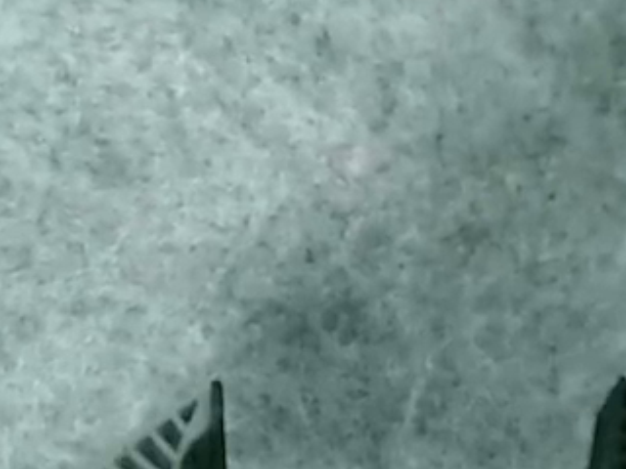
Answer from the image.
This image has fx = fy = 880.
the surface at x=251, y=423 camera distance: 0.132 metres
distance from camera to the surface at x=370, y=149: 0.123 metres
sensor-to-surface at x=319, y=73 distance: 0.121 metres
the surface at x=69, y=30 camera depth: 0.118 metres
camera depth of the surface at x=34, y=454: 0.132 metres
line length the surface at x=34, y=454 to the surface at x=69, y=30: 0.062 metres
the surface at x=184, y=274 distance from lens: 0.126 metres
